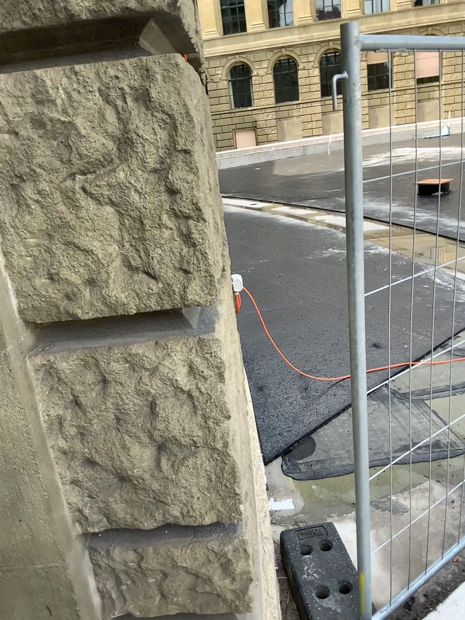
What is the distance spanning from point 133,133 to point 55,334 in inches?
17.5

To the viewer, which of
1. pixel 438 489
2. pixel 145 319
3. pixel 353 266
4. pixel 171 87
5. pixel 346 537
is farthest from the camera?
pixel 438 489

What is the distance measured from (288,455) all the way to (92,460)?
6.73ft

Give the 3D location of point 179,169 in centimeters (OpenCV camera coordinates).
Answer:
(-9, -24, 90)

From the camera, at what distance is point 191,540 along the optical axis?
1187 millimetres

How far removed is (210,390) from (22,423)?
1.24 feet

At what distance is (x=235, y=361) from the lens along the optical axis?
1.29 meters

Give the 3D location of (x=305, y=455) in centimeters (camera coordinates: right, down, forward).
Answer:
(41, 84, 295)

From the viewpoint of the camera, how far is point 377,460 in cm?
275

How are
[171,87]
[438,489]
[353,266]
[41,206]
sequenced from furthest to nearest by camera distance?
[438,489] → [353,266] → [41,206] → [171,87]

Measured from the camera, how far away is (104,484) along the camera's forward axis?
1.14 metres

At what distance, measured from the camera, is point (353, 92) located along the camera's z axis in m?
1.06

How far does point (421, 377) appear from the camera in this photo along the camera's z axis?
3428 millimetres

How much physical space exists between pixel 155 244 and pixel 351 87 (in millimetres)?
516

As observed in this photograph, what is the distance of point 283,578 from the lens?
205 cm

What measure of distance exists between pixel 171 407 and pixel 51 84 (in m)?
0.64

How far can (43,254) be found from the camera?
0.96 metres

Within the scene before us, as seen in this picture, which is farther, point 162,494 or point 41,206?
point 162,494

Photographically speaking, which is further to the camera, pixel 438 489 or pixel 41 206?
pixel 438 489

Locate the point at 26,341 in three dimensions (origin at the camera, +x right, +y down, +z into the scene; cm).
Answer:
(-41, 7, 102)

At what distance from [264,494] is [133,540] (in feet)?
3.41

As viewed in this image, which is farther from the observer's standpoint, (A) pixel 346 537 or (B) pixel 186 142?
(A) pixel 346 537

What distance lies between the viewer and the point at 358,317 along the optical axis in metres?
1.34
